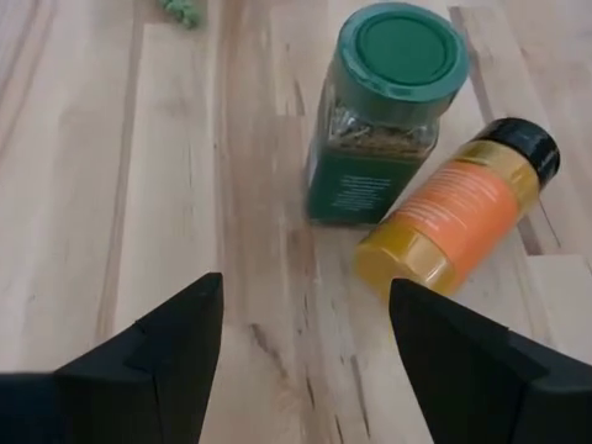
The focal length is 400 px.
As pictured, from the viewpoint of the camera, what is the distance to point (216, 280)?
10.0 cm

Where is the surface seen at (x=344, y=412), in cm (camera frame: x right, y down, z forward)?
(2.2, 8.9, 18.6)

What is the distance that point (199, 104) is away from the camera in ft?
0.81

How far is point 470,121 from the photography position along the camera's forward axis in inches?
10.37

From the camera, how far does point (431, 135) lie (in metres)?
0.15

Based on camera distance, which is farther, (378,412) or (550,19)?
(550,19)

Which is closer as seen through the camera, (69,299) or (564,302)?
(69,299)

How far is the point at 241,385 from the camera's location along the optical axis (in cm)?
18.6

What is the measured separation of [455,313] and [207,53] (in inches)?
9.52

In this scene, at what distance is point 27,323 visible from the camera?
0.19 meters

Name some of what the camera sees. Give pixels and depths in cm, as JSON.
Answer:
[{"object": "orange bottle", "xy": [455, 216], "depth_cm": 18.2}]

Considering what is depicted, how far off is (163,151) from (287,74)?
0.10m

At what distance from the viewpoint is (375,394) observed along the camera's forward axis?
19.1 cm

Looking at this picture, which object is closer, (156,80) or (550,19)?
(156,80)

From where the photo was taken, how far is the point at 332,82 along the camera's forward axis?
14.7 cm

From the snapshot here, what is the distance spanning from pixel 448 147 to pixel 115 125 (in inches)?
8.05

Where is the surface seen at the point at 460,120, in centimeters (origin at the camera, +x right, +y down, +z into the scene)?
(10.5, -6.5, 26.3)

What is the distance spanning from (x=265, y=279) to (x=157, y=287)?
0.06 metres
